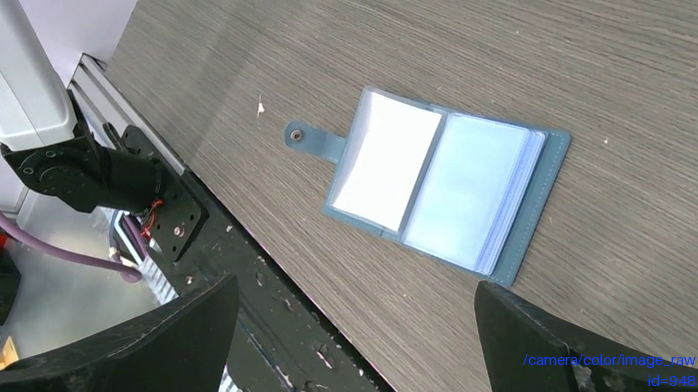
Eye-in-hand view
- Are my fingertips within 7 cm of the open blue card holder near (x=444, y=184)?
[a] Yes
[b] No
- b
